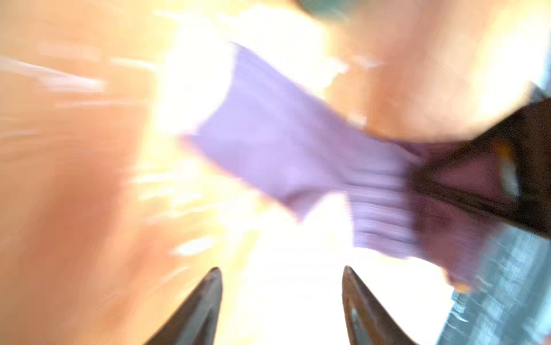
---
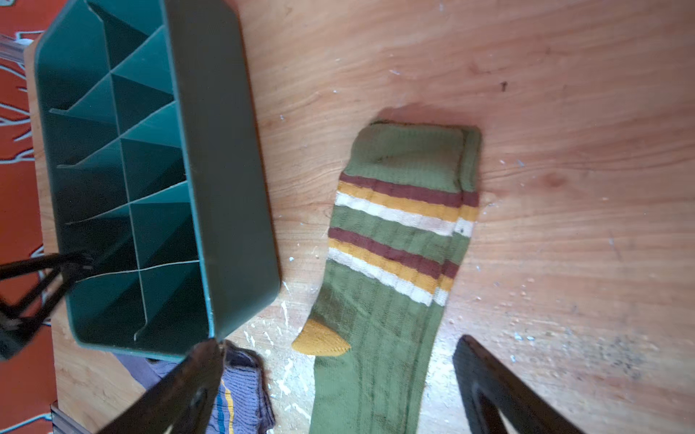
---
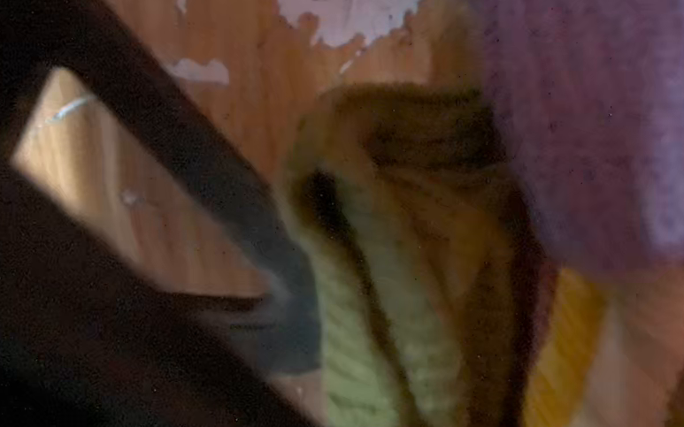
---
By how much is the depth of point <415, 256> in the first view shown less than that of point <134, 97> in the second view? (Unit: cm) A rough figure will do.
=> 6 cm.
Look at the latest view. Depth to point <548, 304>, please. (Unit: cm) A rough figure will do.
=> ~8 cm.
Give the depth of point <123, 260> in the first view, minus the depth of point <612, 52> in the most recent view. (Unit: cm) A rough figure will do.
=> 10 cm.
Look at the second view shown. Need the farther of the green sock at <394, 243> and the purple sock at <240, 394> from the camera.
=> The purple sock.
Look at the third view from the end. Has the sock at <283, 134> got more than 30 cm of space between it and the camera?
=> No.
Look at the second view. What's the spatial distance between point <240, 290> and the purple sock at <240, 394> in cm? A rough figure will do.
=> ~14 cm.
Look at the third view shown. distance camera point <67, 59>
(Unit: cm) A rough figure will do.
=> ~9 cm.
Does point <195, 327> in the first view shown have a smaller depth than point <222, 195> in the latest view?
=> Yes.
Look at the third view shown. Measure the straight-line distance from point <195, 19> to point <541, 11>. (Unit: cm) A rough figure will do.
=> ~7 cm.
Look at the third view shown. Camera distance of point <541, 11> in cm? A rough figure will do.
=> ~6 cm.
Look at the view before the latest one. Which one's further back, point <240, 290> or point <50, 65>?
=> Point <50, 65>.
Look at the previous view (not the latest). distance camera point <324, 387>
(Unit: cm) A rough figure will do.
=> ~22 cm.
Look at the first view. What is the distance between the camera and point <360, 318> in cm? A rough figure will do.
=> ~7 cm.
